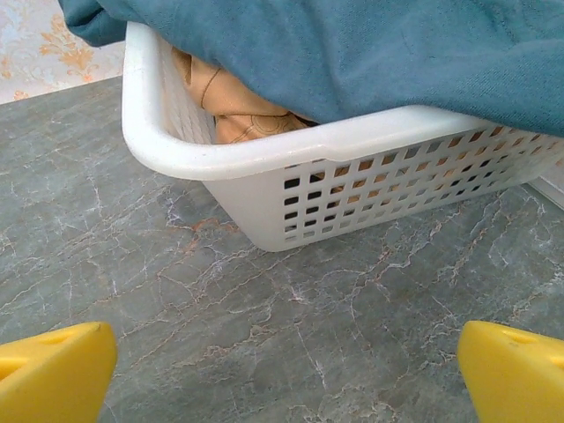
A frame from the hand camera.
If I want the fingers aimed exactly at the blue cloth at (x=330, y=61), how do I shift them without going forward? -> Right 1.7 cm; up 6.5 cm
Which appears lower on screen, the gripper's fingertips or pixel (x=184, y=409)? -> Pixel (x=184, y=409)
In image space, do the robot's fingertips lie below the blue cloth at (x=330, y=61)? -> Yes
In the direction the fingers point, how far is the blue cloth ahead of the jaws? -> 8.0 cm
